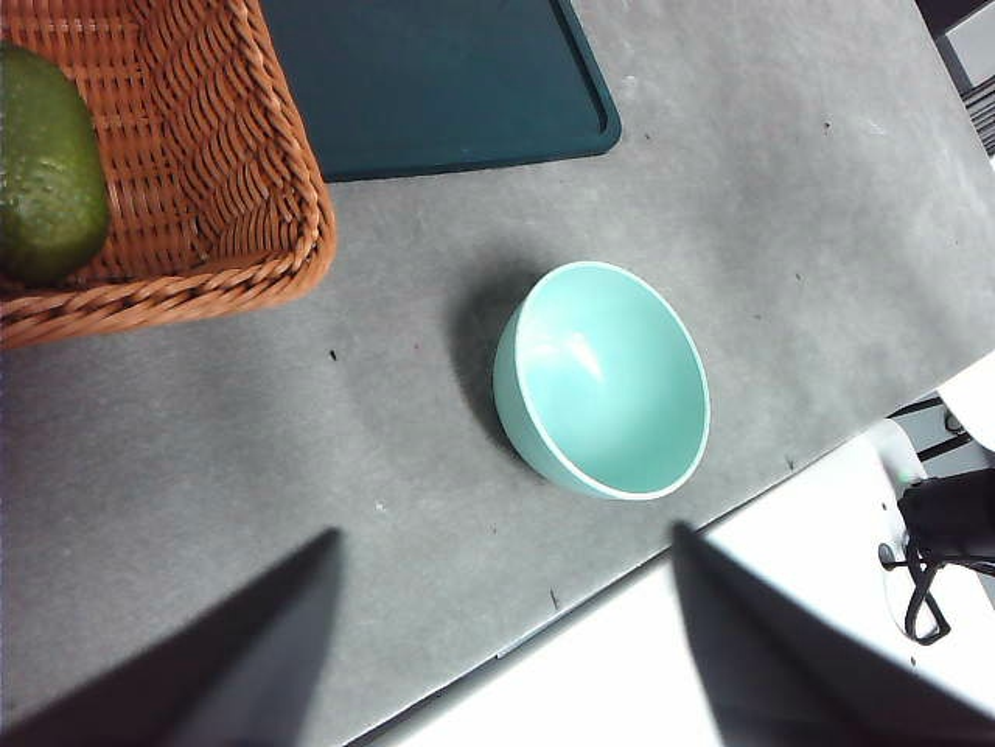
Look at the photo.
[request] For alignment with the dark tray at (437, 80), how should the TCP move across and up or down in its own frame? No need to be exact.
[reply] left 4 cm, up 9 cm
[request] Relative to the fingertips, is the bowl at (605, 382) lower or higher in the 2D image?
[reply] higher
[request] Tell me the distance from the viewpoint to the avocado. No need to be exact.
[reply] 23 cm
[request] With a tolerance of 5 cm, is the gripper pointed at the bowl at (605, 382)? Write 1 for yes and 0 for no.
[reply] 0
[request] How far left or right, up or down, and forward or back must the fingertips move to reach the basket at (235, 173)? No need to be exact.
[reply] left 11 cm, up 5 cm, forward 19 cm
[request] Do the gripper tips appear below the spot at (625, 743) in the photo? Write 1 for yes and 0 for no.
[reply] 0
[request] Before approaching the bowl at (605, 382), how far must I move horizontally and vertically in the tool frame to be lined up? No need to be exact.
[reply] right 5 cm, down 7 cm
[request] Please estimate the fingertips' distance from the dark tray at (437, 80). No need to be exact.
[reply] 35 cm
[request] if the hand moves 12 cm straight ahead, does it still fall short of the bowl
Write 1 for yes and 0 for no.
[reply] 1
